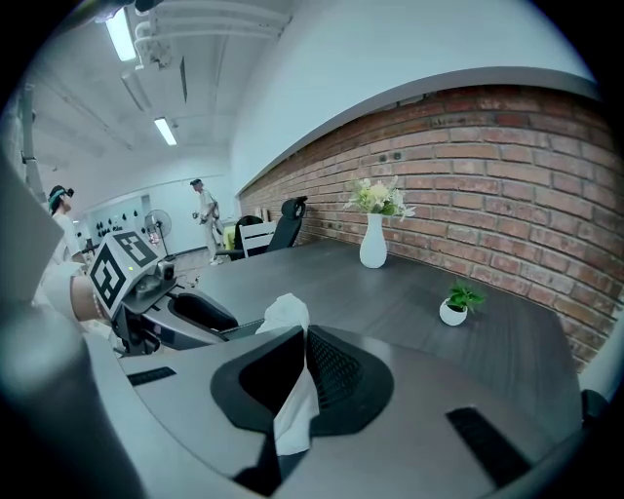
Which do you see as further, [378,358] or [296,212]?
[296,212]

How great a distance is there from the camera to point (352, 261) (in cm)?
61.3

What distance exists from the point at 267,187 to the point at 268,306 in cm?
182.1

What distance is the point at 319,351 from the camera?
8.8 centimetres

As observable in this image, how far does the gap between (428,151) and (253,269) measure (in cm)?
85.0

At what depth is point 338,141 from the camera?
73.0cm

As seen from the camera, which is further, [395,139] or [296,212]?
[296,212]

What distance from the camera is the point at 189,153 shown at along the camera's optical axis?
2.81 metres

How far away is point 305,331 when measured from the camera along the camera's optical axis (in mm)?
105

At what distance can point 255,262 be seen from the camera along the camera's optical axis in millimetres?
681

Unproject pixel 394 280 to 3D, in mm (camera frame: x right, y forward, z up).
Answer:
(278, 442, -89)

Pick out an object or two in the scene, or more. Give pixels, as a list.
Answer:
- tissue [292,414]

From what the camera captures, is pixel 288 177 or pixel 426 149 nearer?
pixel 426 149

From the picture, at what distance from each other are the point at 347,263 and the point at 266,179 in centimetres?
173.2

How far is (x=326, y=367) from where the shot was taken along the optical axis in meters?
0.08

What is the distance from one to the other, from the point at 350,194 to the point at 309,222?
0.48 m

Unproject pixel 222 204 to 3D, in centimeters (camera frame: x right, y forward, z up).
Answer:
(-240.7, 361.3, 136.0)

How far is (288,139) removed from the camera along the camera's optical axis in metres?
0.92
